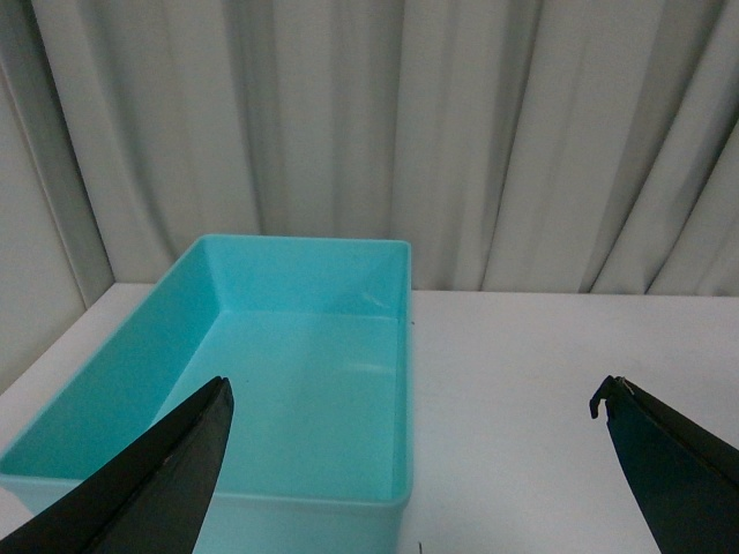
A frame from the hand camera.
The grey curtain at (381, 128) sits 505 millimeters from the camera.
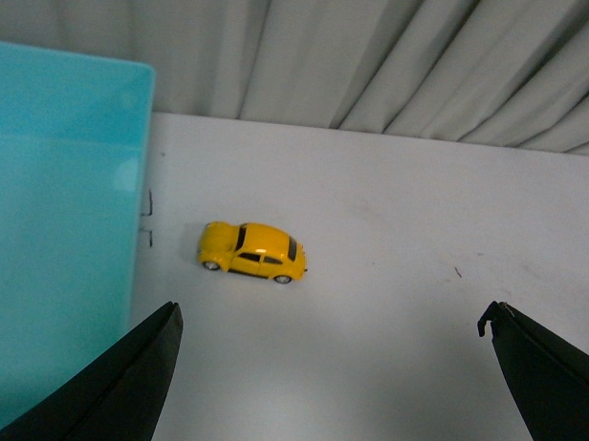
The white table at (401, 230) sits 470 millimeters from the camera.
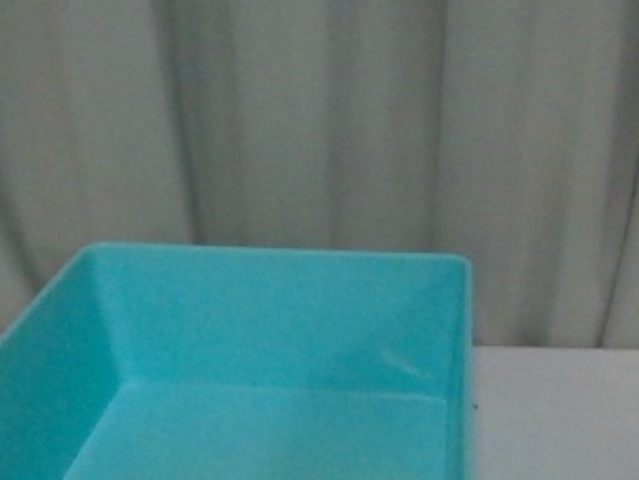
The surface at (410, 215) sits 566 millimeters from the camera.
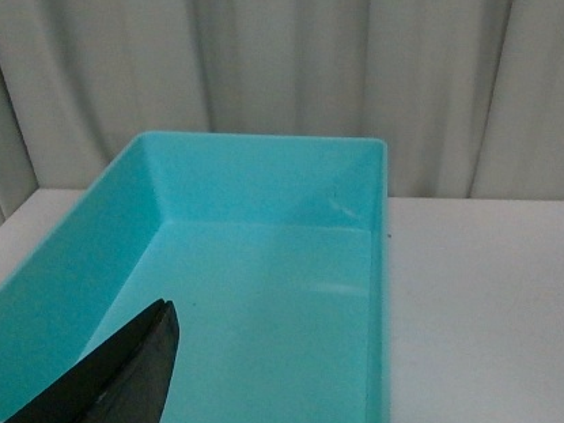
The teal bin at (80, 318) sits 433 millimeters from the camera.
